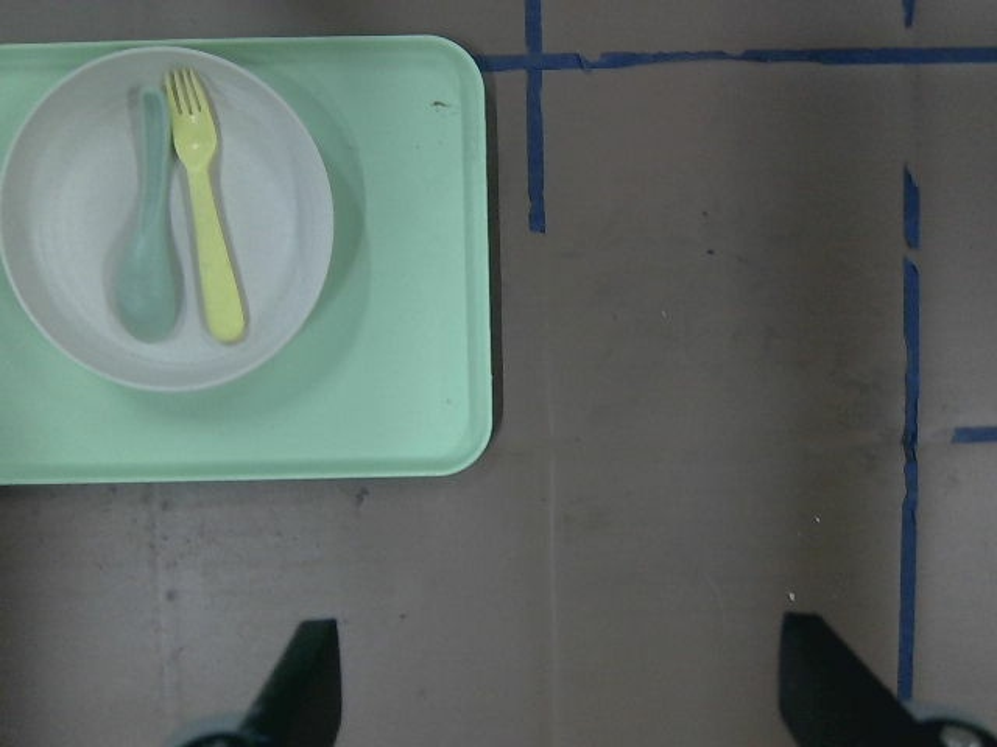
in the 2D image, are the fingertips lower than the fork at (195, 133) Yes.
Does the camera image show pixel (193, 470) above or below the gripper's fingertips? Pixel (193, 470) appears above the gripper's fingertips in the camera image.
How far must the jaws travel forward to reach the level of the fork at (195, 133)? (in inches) Close to 11.6 in.
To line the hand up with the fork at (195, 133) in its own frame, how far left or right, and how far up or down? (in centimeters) Go 20.0 cm left and 17.5 cm up.
